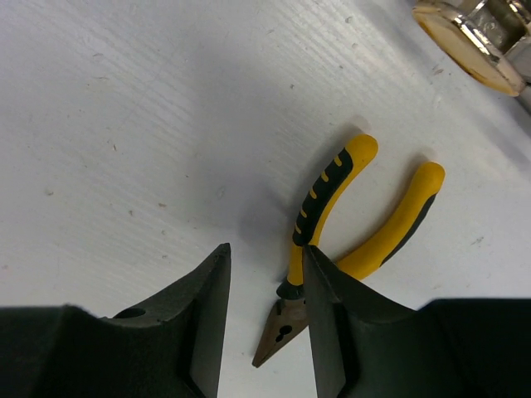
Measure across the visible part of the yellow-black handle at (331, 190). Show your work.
Physical span ≈ 7.8 cm
Endpoints: (288, 267), (364, 134)
Span in the image = √((364 − 288)² + (267 − 134)²) = 153 px
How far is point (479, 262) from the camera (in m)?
0.201
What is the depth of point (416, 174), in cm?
15.6
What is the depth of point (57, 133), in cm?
13.9
